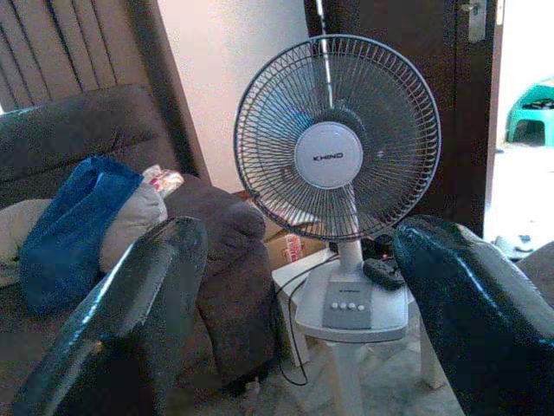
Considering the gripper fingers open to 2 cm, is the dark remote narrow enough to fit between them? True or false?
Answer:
false
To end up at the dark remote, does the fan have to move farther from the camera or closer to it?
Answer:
farther
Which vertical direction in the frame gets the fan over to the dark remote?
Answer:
down
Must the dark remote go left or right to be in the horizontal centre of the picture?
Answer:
left
